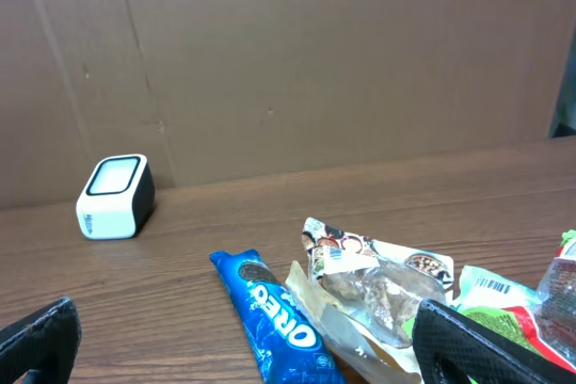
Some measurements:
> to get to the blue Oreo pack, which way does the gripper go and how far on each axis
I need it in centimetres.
right by 3.2 / down by 15.0 / forward by 12.5
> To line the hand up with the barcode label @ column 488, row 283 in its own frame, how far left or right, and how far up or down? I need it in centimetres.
right by 19.9 / down by 11.5
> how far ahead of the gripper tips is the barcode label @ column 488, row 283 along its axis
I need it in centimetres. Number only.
15.4
